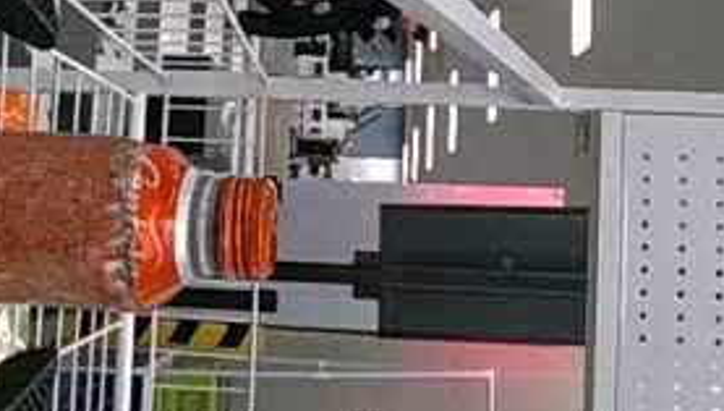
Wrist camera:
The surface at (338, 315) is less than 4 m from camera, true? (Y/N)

Y

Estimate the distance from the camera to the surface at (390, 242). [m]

1.42 m

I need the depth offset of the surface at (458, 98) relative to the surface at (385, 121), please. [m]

-9.35 m

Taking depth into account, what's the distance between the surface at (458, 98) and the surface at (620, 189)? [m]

0.13 m

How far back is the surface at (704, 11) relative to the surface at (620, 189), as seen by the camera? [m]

2.44 m

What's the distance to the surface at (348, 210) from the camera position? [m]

1.95 m

